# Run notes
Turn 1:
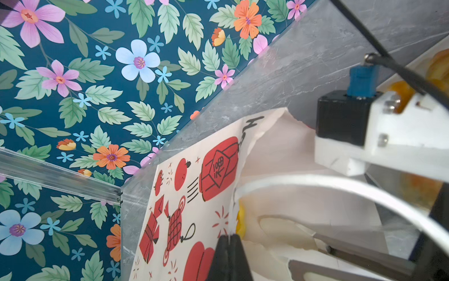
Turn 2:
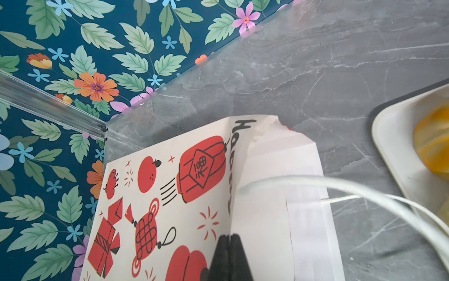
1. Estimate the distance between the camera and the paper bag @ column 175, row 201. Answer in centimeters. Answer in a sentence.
The range from the camera to the paper bag @ column 175, row 201 is 17 cm.
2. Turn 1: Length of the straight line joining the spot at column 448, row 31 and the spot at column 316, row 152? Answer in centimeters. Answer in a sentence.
Going straight from the spot at column 448, row 31 to the spot at column 316, row 152 covers 33 cm.
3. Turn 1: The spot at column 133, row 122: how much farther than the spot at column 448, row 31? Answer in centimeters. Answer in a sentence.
How much farther the spot at column 133, row 122 is than the spot at column 448, row 31 from the camera: 24 cm.
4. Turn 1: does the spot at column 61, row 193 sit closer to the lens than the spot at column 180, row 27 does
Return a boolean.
False
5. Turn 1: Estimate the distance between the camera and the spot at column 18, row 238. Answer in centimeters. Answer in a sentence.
From where the picture was taken, the spot at column 18, row 238 is about 40 cm away.
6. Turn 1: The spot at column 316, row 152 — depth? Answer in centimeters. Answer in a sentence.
The distance from the camera to the spot at column 316, row 152 is 13 cm.
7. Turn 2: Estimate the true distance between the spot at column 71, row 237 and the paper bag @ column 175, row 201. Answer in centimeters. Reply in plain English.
Straight-line distance, the spot at column 71, row 237 to the paper bag @ column 175, row 201: 40 cm.
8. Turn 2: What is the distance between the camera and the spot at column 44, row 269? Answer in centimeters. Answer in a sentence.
The depth of the spot at column 44, row 269 is 36 cm.
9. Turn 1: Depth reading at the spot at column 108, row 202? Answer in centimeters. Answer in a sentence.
The distance between the lens and the spot at column 108, row 202 is 60 cm.
